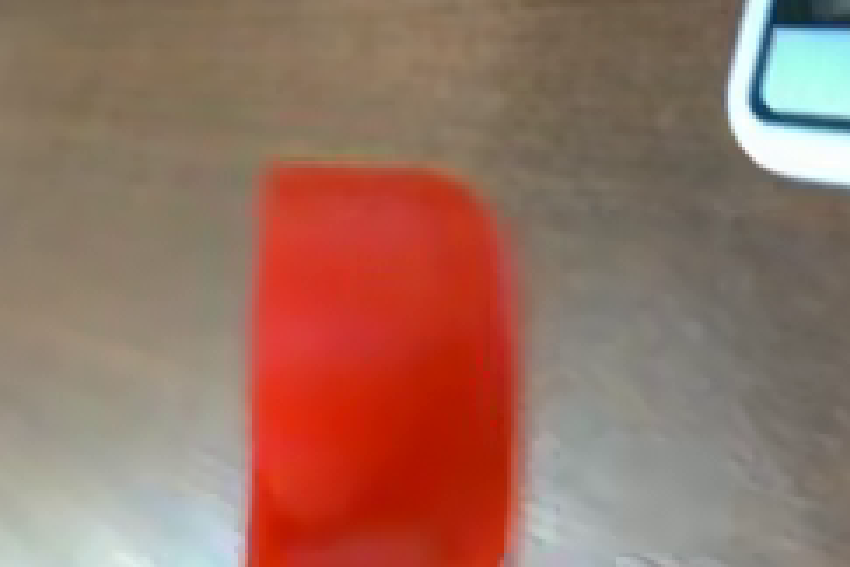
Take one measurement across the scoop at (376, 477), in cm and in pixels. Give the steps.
Physical span ≈ 2.7 cm
Endpoints: (249, 470), (514, 485)
Span in the image = √((514 − 249)² + (485 − 470)²) = 265 px
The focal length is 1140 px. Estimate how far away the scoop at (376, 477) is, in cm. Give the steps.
Distance from the camera = focal length × physical span / span in the image = 1140 × 2.7 / 265 = 11.6 cm
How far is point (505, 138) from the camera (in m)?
0.246
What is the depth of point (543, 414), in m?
0.228
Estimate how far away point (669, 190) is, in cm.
21.0
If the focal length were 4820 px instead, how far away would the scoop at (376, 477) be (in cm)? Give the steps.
Distance from the camera = focal length × physical span / span in the image = 4820 × 2.7 / 265 = 49.1 cm
